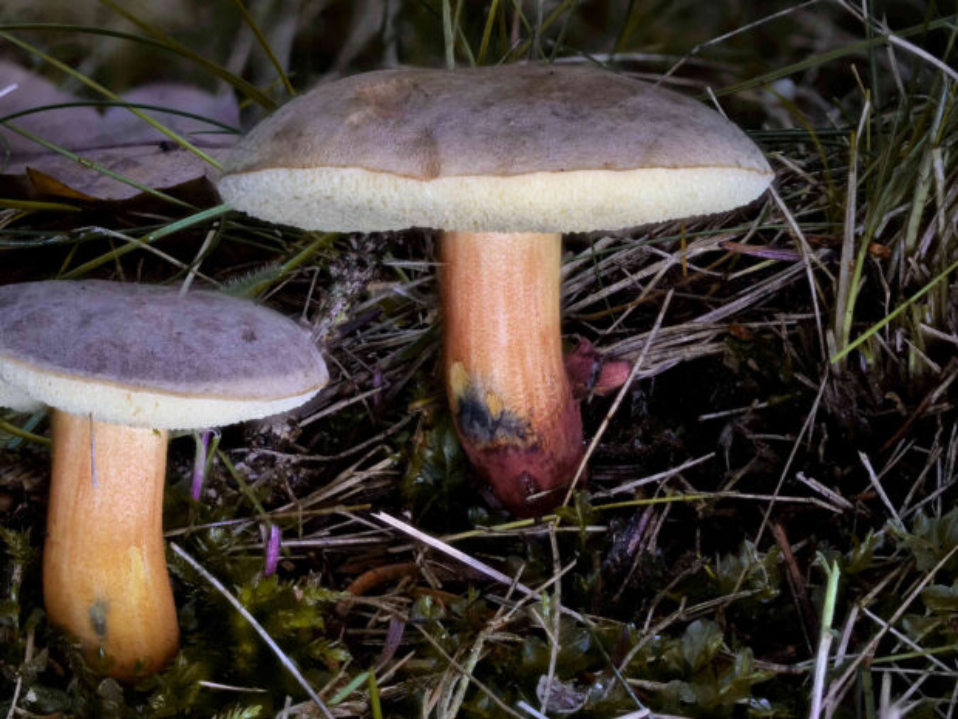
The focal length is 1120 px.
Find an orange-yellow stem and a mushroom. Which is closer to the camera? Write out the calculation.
Orange-yellow stem: at (509, 365), depth ≈ 17.5 cm
Mushroom: at (498, 214), depth ≈ 14.1 cm
Depths: 14.1 < 17.5
Answer: mushroom
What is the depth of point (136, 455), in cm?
15.7
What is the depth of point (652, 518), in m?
0.176
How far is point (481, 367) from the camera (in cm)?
17.6
